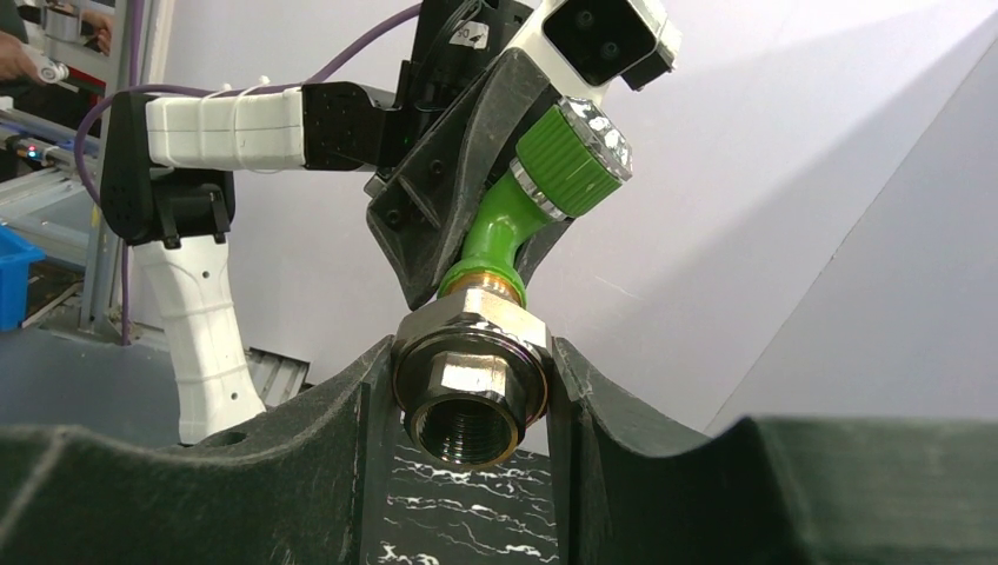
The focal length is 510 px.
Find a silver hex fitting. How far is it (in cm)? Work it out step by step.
Location: (472, 344)
Opposite edges: (473, 287), (473, 467)
Apparent size = 467 - 287 = 180 px
Actual size: about 4.4 cm
Depth = focal length * actual size / apparent size = 510 * 4.4 / 180 = 12.5 cm
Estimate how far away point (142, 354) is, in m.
0.722
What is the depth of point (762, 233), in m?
0.810
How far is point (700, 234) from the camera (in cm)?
80.1
